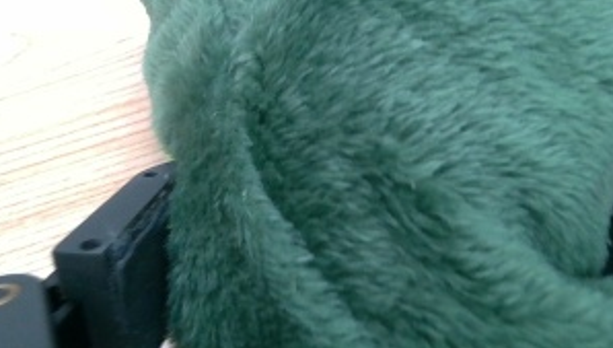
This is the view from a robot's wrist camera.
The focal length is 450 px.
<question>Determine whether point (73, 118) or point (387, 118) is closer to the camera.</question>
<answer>Pretty sure it's point (387, 118).</answer>
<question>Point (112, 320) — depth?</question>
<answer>The camera is 0.069 m from point (112, 320).</answer>
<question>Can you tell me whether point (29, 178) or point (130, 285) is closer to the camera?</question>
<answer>Point (130, 285), I think.</answer>
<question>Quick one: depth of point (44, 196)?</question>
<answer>Roughly 0.119 m.</answer>
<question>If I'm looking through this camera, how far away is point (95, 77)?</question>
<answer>Around 0.139 m.</answer>
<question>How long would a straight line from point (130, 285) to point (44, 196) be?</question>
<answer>Just about 0.065 m.</answer>
